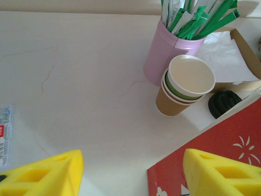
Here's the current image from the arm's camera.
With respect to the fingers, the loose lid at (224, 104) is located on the right.
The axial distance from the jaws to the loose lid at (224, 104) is 27.8 centimeters.
